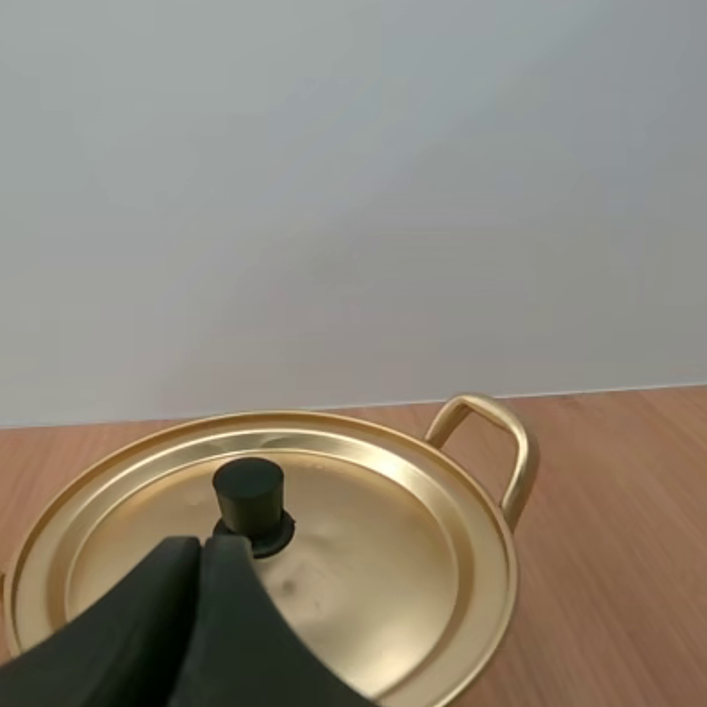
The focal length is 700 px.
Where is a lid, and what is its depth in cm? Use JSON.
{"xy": [393, 573], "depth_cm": 22.5}
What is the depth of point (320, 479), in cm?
27.3
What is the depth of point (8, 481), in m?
0.398
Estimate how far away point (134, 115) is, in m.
0.354
